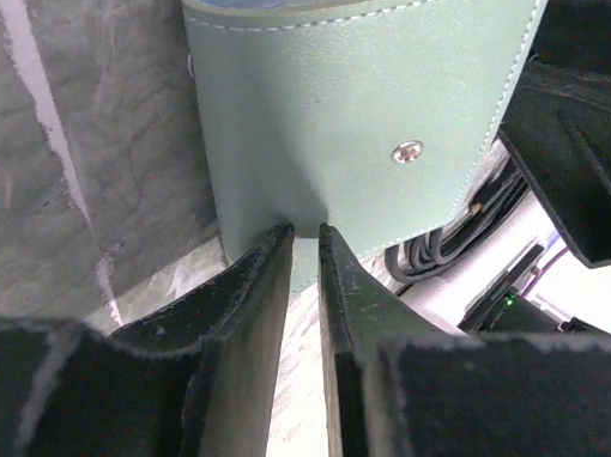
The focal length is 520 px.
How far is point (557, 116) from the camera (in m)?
0.16
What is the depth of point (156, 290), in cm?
14.0
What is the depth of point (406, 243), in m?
0.26
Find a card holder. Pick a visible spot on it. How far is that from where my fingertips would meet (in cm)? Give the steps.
Where the fingertips would meet: pixel (297, 233), depth ≈ 14.9 cm
Card holder: pixel (356, 83), depth ≈ 10.6 cm
Ahead = object depth - fingertip depth = 10.6 - 14.9 = -4.3 cm
Right of the fingertips ≈ 1.4 cm
Down from the fingertips ≈ -3.6 cm
Total distance = sqrt(ahead^2 + right^2 + down^2) = sqrt((-4.3)^2 + 1.4^2 + (-3.6)^2) = 5.8 cm
